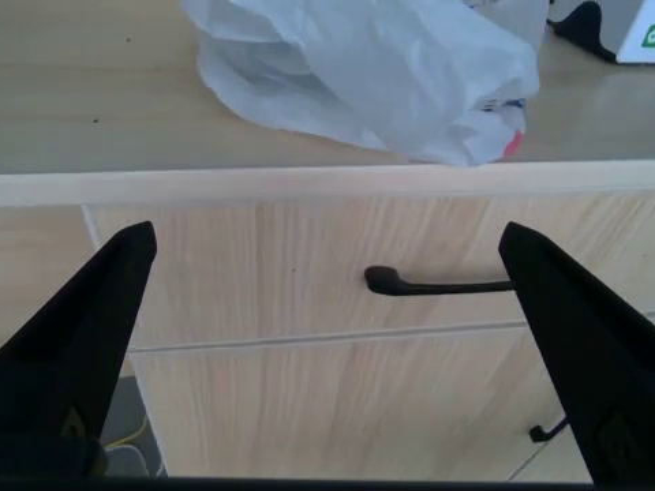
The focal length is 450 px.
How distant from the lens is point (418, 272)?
11.35 inches

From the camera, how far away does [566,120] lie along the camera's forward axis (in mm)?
290

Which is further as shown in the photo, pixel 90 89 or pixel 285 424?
pixel 285 424

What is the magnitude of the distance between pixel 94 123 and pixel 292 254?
13.7 cm

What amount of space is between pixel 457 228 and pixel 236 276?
0.442 ft

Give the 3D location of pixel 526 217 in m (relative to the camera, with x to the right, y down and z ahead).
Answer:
(0.118, -0.016, 0.273)

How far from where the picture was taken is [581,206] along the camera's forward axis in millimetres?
276

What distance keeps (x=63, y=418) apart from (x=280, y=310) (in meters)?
0.22

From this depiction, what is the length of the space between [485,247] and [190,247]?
0.589 feet

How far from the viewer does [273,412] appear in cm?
38.0

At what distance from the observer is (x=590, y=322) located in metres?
0.09

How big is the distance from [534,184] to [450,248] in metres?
0.06

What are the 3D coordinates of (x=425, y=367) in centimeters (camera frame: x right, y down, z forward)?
(7.9, 10.1, 36.9)

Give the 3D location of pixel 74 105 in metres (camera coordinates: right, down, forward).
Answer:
(-0.154, -0.085, 0.258)

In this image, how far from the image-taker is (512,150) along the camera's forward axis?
237 mm

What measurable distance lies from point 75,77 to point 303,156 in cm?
17.3

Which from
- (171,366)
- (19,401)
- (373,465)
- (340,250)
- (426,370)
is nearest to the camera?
(19,401)

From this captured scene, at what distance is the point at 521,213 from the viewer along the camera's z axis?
0.27 metres

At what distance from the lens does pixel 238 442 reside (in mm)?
410

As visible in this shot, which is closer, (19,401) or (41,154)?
(19,401)

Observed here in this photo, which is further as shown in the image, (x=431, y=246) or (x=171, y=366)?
(x=171, y=366)

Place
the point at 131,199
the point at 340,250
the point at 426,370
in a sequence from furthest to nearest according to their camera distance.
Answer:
the point at 426,370 → the point at 340,250 → the point at 131,199

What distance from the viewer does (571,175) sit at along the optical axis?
0.26 meters
